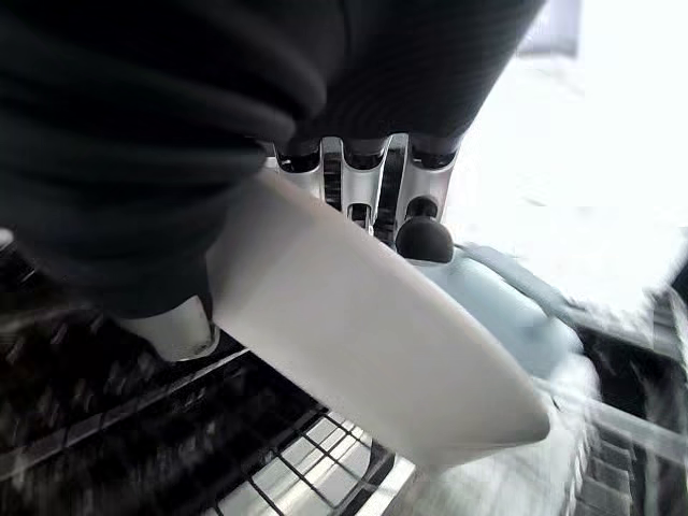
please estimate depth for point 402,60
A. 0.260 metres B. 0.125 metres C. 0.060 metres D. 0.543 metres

C

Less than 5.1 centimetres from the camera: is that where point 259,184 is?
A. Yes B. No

B

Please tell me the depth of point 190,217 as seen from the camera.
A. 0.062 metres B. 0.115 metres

A

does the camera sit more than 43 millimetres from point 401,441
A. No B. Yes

B

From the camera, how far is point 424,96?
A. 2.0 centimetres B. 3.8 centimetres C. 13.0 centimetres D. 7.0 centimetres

D

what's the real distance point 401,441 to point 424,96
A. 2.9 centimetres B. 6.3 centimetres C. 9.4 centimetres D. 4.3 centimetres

C

